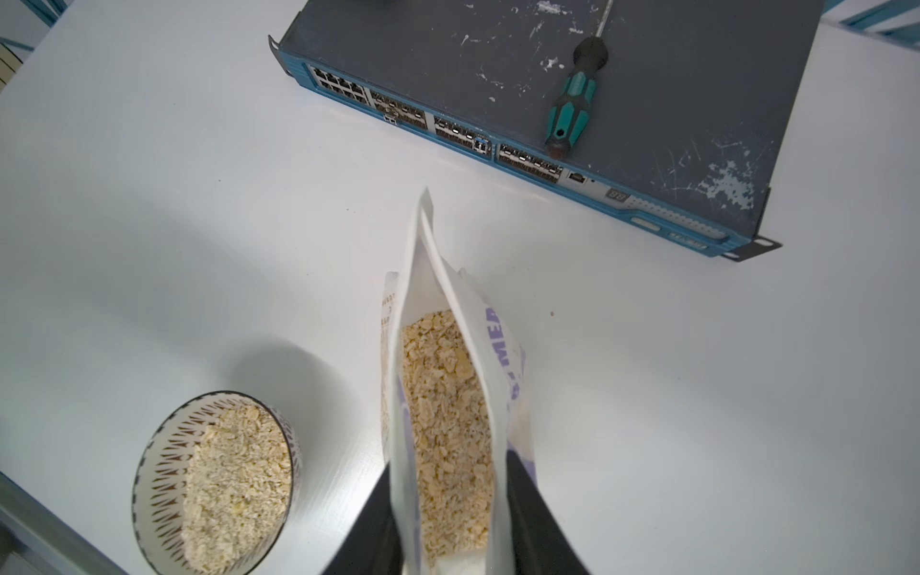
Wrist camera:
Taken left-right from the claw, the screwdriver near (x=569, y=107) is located 8.6 centimetres to the right.
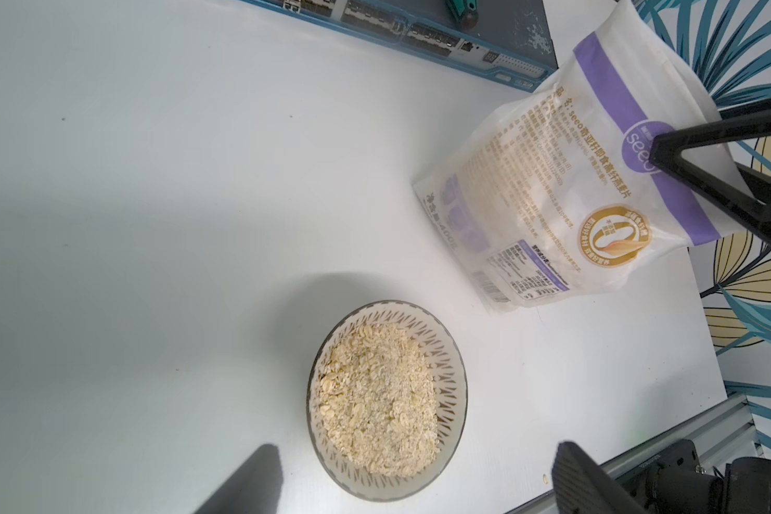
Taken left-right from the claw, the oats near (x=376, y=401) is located 2.6 centimetres to the left.
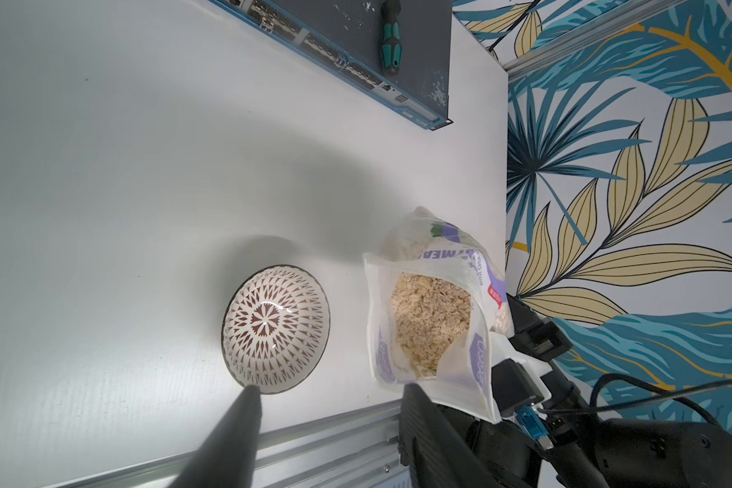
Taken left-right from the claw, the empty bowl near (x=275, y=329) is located 6.1 centimetres to the left.
